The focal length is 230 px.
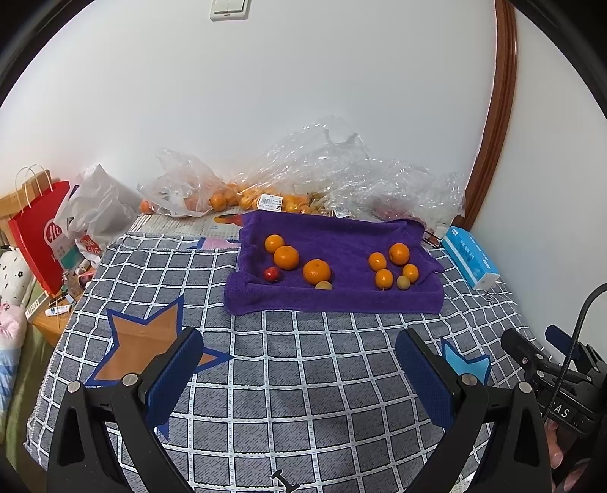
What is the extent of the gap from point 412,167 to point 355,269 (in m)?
0.221

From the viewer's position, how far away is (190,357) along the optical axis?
0.290 feet

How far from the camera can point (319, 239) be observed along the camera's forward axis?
45.7cm

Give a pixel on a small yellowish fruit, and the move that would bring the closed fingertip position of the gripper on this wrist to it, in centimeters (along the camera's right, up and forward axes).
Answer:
(323, 285), offset (3.5, 0.3, 20.0)

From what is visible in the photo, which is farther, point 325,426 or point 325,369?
point 325,369

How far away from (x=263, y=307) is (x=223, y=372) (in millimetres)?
106

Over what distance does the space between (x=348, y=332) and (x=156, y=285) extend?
0.296 metres

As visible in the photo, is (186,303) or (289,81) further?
(289,81)

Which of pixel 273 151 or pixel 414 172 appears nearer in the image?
pixel 414 172

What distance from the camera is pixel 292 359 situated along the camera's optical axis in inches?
10.38

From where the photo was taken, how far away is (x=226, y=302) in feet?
0.963

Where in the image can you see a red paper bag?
[38,235]

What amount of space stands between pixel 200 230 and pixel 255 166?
0.188m

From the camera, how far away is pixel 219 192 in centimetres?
50.2

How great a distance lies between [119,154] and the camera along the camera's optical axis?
0.444 metres

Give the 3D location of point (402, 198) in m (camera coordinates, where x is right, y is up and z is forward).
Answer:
(0.225, 0.141, 0.463)

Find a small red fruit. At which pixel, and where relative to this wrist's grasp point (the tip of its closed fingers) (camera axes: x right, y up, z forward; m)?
(271, 274), offset (-0.040, 0.019, 0.211)

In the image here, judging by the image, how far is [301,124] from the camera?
0.483 metres

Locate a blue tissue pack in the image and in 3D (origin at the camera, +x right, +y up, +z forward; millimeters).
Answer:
(470,256), at (372, 15, 408)

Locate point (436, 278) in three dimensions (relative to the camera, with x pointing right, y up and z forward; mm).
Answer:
(245, -28, 367)

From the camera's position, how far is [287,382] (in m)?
0.237

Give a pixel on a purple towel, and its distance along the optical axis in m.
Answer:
(342,231), 0.477 m
